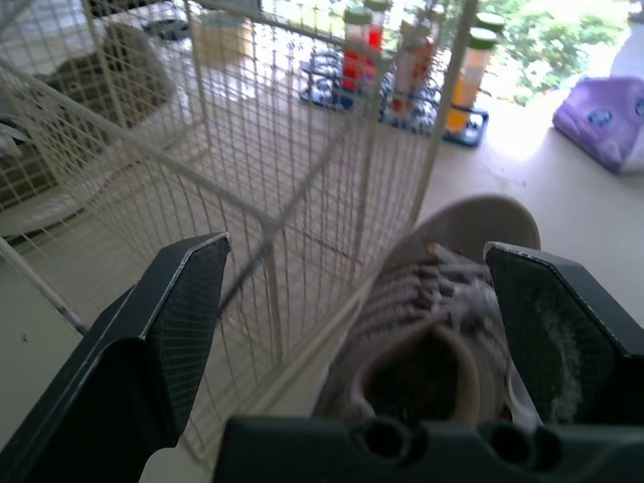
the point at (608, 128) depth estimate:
44.2 cm
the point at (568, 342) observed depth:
6.8 cm
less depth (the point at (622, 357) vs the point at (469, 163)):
the point at (622, 357)
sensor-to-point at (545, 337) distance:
7.4 cm
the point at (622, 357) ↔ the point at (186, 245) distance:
8.0 cm
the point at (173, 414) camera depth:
6.6 cm
